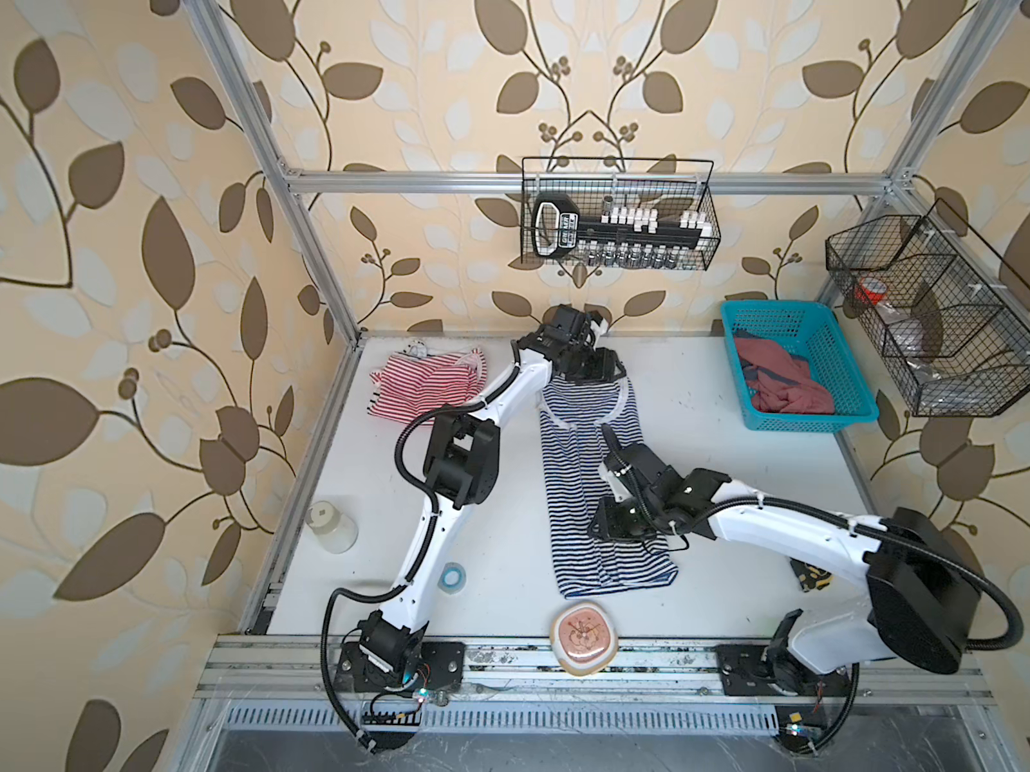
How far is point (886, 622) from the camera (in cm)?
44.9
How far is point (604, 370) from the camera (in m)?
0.91
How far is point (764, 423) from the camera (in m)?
1.00
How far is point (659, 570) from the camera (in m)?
0.83
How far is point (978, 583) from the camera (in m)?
0.40
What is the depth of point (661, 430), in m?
1.05
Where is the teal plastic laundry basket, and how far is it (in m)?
(798, 370), 1.133 m
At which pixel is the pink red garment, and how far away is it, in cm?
(771, 394), 105.8 cm
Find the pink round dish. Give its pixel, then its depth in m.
(584, 638), 0.761 m
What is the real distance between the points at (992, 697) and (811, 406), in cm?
53.6
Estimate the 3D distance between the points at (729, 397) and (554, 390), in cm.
41.0
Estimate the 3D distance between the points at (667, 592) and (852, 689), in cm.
29.3
